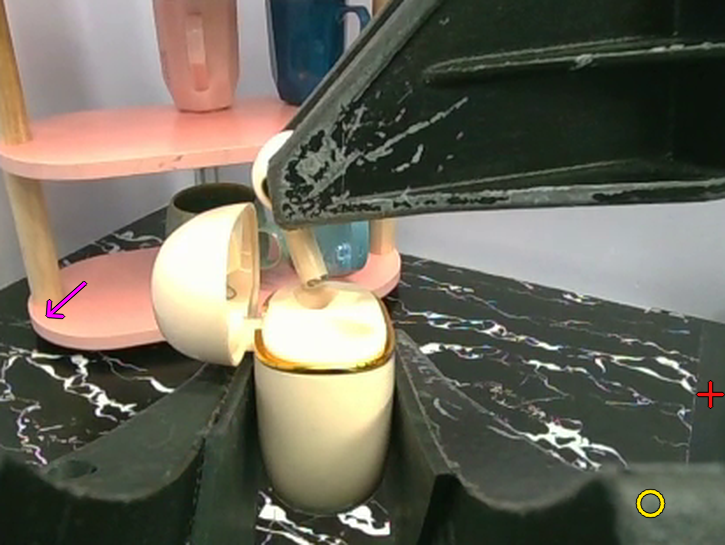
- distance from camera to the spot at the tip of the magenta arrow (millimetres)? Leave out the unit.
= 650
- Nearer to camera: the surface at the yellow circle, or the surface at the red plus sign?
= surface at the yellow circle
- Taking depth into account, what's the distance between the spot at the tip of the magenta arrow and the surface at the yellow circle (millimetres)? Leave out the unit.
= 695
